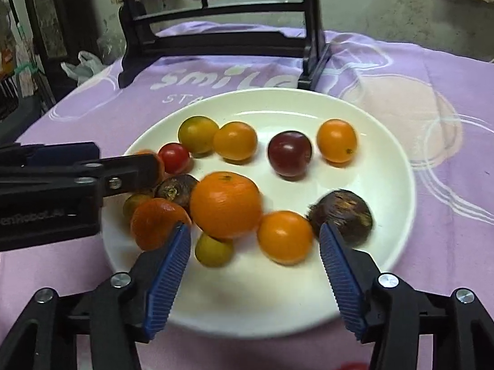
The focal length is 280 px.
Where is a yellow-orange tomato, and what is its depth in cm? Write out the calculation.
Position in the image: (285, 237)
Edges: (258, 228), (312, 246)
Size in the image = √((312 − 258)² + (246 − 228)²) = 57 px
Actual size ≈ 3.6 cm
Depth = focal length × actual size / size in the image = 280 × 3.6 / 57 = 17.7 cm
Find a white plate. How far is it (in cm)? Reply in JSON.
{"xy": [399, 174], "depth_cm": 19.7}
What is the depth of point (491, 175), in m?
0.194
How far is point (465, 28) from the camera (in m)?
0.666
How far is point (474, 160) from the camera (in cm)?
21.1
